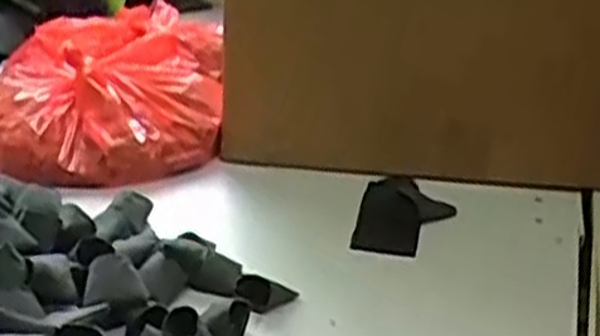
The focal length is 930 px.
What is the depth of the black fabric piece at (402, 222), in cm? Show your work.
Edge pixels: (357, 214), (456, 214)
Physical size ≈ 8.6 cm
Size in pixels = 456 - 357 = 99 px
Depth = focal length * physical size / size in pixels = 930 * 8.6 / 99 = 80.8 cm
